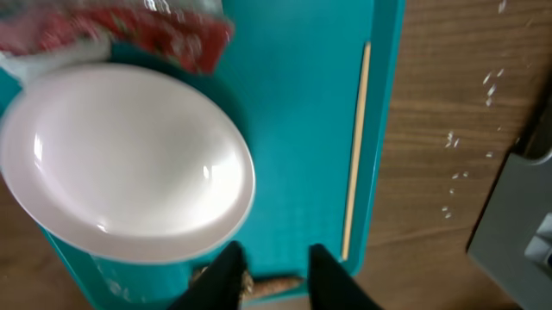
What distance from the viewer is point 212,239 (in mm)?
272

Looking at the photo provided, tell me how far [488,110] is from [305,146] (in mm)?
177

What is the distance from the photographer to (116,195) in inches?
9.40

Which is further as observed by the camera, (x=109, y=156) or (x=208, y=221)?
(x=208, y=221)

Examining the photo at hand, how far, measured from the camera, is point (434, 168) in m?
0.288

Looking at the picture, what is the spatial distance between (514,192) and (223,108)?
30.5 centimetres

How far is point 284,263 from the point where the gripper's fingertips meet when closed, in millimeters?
248

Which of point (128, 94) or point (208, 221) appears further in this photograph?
point (208, 221)

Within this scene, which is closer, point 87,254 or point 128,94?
point 128,94

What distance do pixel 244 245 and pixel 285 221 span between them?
0.053m

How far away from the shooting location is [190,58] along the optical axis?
0.153 m

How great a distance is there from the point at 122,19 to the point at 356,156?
0.677ft

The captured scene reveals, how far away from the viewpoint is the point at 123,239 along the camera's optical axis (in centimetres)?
26.7

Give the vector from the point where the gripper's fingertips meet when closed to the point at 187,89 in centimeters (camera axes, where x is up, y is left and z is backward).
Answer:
(7.9, 6.0, -9.5)

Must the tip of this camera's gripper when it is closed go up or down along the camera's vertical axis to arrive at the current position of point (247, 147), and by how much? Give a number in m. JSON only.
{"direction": "up", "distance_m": 0.040}

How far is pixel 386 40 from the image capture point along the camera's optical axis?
0.663 feet

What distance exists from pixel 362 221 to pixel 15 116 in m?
0.303

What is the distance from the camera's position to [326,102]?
0.231 metres

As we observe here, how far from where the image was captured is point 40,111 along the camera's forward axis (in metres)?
0.188

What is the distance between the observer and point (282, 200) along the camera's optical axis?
0.915ft

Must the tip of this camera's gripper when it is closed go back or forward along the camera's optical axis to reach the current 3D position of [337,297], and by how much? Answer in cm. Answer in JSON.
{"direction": "back", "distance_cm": 3.6}

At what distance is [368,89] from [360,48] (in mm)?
33

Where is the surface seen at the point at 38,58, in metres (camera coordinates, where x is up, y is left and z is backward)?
(0.059, 0.145, -0.169)

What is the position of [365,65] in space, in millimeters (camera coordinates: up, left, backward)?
(70, -68, -217)

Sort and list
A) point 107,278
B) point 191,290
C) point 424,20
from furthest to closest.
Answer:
point 107,278, point 424,20, point 191,290

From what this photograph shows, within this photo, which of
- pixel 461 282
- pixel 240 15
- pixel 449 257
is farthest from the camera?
pixel 461 282

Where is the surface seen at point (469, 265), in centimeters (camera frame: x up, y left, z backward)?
(-15.2, -26.7, -38.5)
